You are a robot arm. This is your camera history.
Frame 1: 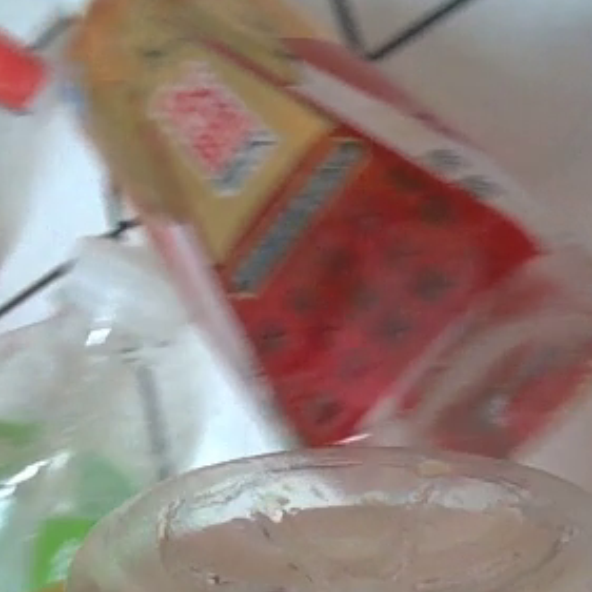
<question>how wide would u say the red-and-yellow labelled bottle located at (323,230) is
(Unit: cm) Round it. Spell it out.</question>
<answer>Six centimetres</answer>
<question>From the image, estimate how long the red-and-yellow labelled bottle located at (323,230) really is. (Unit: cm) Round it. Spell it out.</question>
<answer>Fourteen centimetres</answer>
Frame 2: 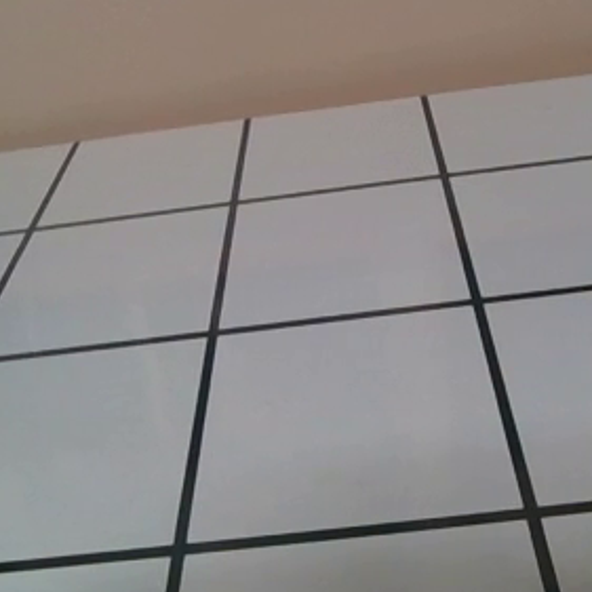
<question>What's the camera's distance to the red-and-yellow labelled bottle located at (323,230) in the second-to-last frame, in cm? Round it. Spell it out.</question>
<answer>Fifteen centimetres</answer>
